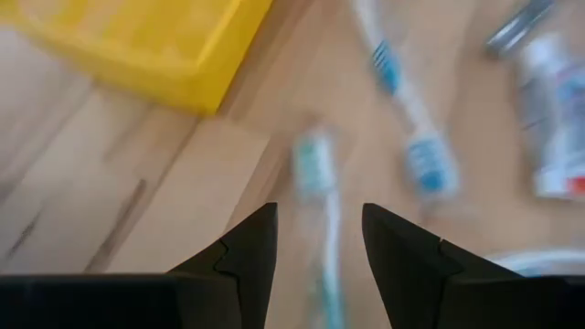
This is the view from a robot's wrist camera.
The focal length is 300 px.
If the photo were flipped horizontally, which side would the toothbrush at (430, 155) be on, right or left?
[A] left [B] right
[A] left
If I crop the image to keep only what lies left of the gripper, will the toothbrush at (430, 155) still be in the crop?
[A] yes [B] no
[B] no
